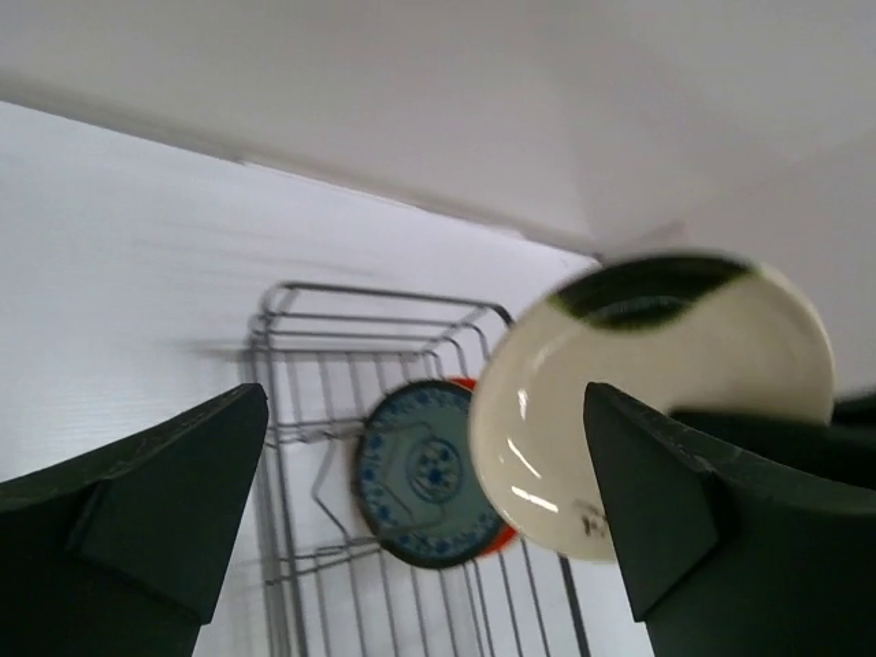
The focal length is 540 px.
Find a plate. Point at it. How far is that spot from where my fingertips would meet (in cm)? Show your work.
Where the fingertips would meet: at (420, 394), depth ≈ 14.9 cm
Plate: at (701, 331), depth ≈ 21.3 cm
Ahead = object depth - fingertip depth = 21.3 - 14.9 = 6.4 cm
Right of the fingertips ≈ 11.0 cm
Down from the fingertips ≈ -1.8 cm
Distance = √(ahead² + right² + down²) = √(6.4² + 11.0² + (-1.8)²) = 12.9 cm
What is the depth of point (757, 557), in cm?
6.9
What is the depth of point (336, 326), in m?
0.507
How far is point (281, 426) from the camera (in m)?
0.437
